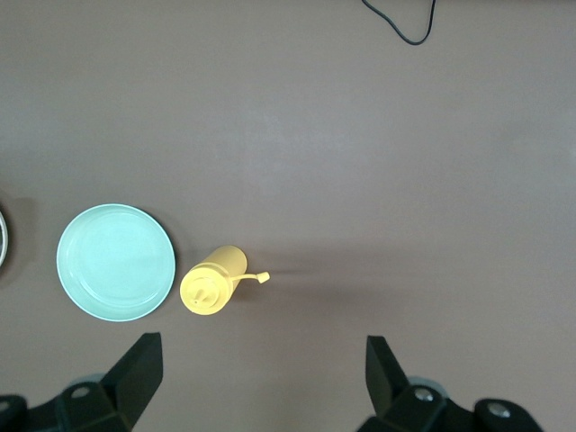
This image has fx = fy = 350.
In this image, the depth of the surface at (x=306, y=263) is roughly fifty-nine centimetres.
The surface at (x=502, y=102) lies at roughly fifty-six centimetres from the camera.
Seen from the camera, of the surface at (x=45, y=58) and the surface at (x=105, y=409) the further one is the surface at (x=45, y=58).
